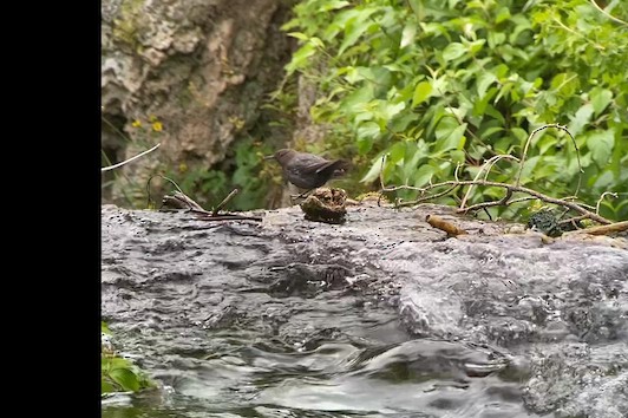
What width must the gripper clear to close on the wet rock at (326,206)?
0.08 meters
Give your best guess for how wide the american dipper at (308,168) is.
0.08 meters
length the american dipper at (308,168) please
0.18 meters
